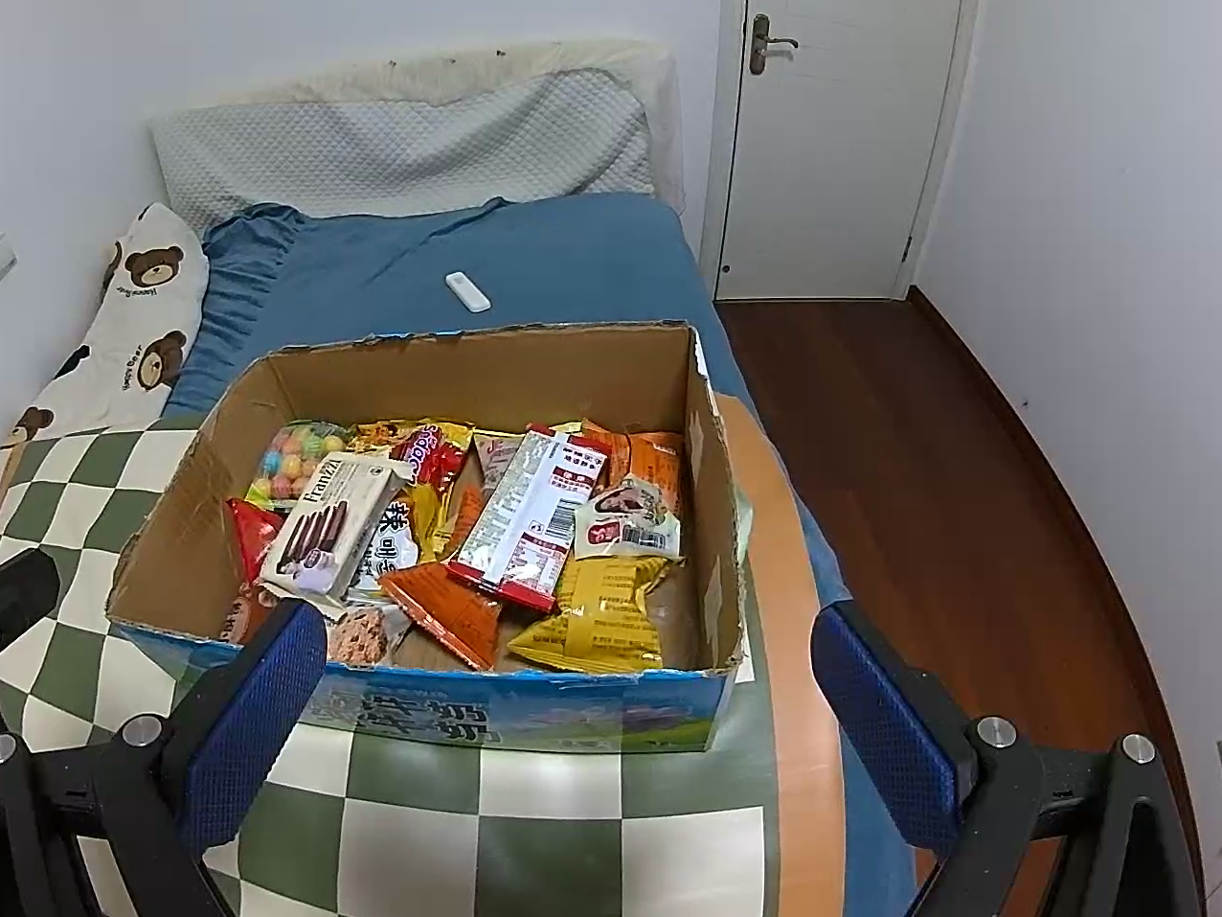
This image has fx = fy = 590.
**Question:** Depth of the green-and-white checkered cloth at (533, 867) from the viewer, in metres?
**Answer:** 0.253

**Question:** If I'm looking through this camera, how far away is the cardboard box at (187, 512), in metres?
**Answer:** 0.329

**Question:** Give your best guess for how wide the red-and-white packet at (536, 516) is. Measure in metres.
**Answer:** 0.053

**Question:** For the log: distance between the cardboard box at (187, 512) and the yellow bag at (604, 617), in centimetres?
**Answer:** 27.5

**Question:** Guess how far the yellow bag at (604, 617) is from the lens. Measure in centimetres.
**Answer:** 29.7

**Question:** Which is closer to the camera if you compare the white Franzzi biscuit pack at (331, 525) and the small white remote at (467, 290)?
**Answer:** white Franzzi biscuit pack

